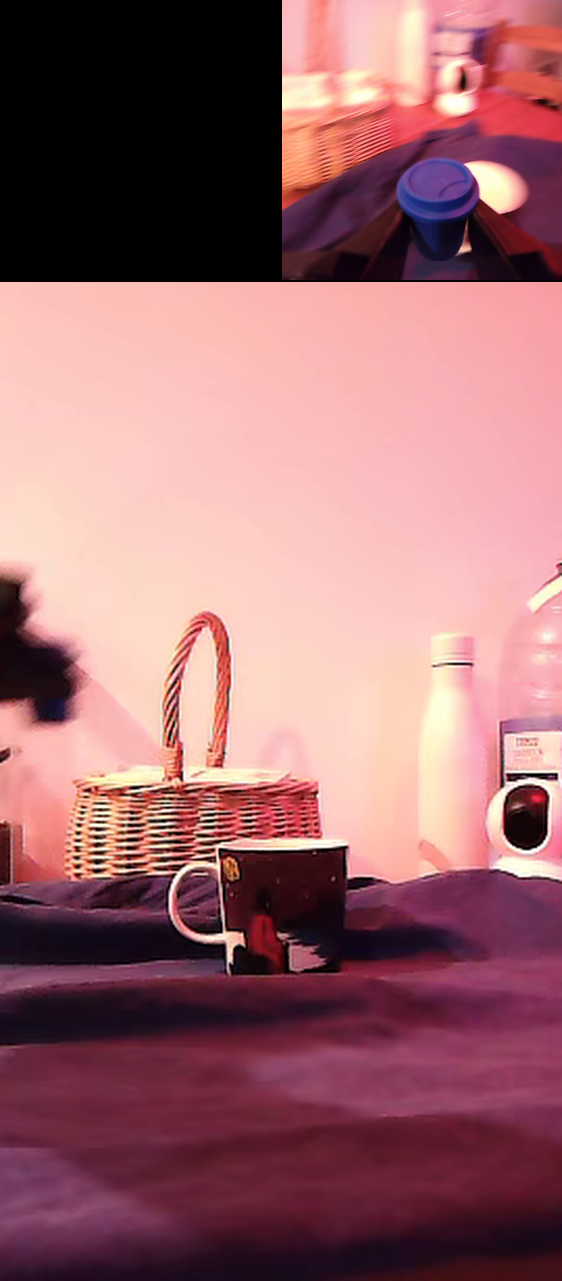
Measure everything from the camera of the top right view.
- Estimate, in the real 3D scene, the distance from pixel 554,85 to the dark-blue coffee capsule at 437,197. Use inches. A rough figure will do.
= 30
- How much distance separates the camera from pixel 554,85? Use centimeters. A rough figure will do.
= 73
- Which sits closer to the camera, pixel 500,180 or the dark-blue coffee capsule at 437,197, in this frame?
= dark-blue coffee capsule at 437,197
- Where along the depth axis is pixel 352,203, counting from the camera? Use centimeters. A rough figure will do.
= 34
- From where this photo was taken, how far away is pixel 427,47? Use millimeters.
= 605
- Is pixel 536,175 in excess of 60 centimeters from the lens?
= no
